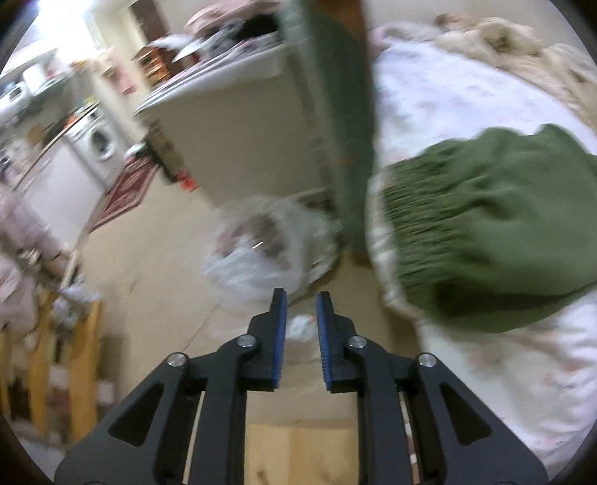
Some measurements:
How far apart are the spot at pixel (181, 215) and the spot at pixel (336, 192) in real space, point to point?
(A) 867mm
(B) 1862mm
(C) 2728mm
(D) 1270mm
A
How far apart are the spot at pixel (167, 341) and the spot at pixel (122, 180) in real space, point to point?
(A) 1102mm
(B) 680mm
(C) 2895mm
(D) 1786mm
D
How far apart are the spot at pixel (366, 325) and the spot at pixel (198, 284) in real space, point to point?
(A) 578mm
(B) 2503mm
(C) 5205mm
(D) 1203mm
A
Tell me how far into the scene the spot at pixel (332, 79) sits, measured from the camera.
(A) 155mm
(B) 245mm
B
